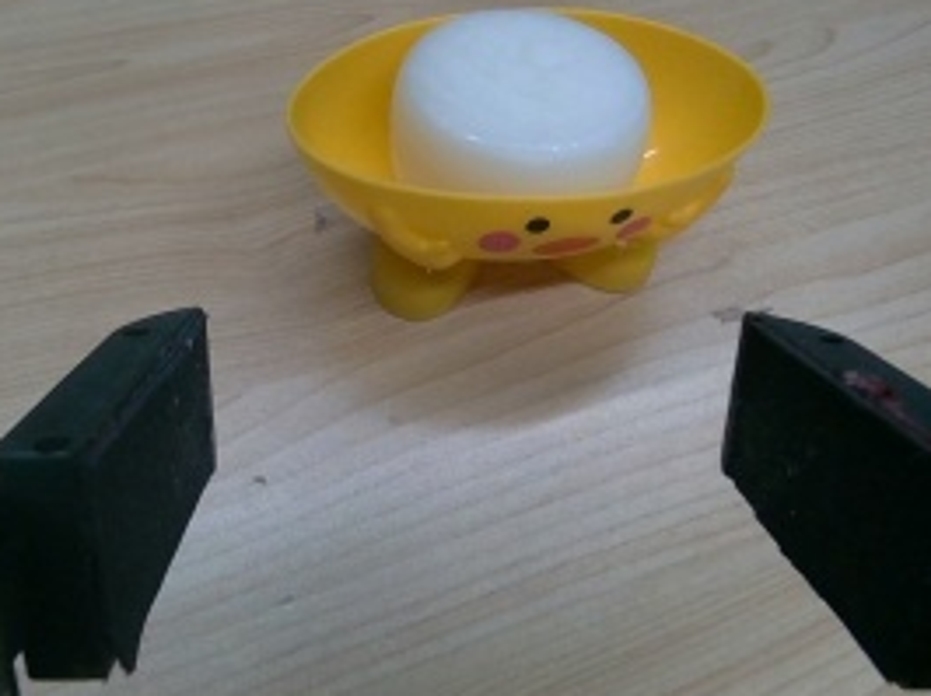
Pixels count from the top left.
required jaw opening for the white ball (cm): 6.4
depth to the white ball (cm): 18.1
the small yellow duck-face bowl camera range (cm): 18.3
